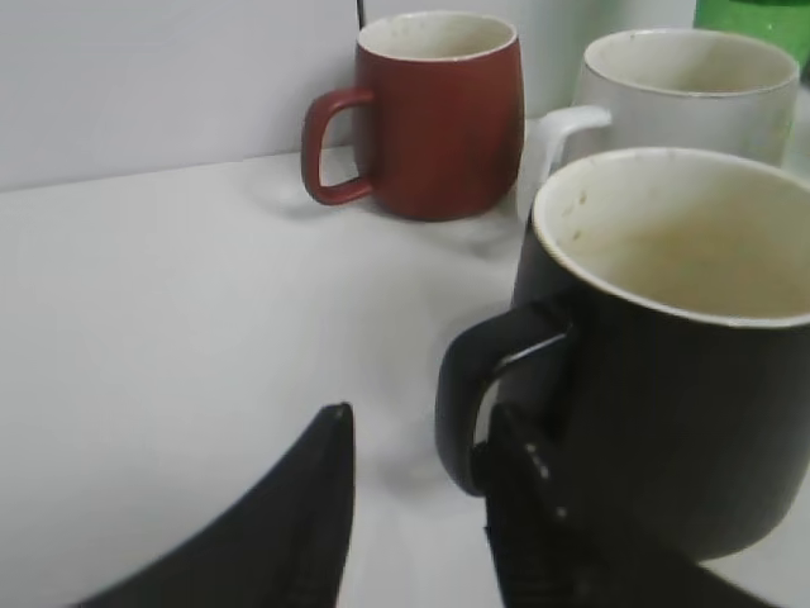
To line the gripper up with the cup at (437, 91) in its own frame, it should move 1.0 cm right and 5.5 cm up.
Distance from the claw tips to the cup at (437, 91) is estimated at 19.8 cm.
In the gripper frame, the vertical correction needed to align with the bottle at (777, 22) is 8.4 cm up.
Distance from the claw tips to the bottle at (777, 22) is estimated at 27.8 cm.
